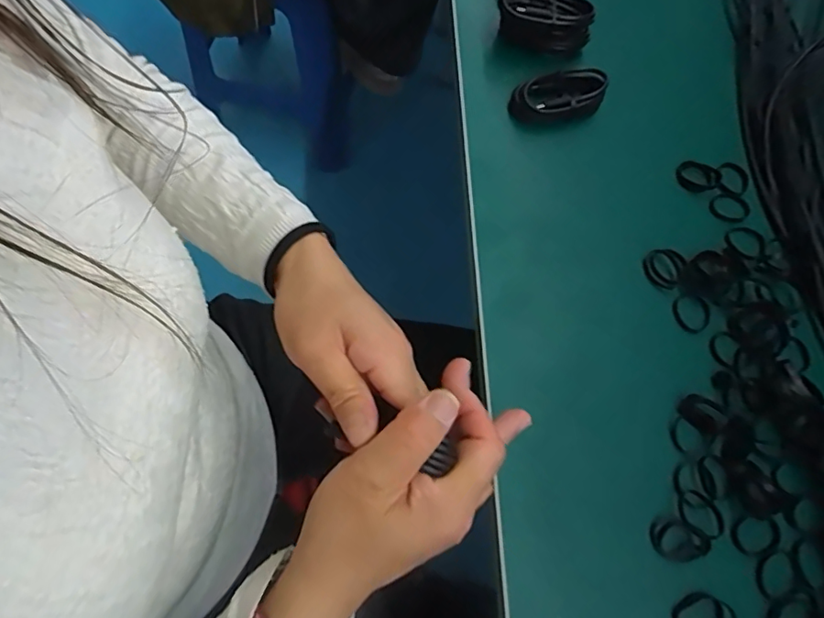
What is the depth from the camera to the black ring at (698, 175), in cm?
40.6
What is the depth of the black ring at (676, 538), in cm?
31.1
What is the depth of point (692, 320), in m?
0.366
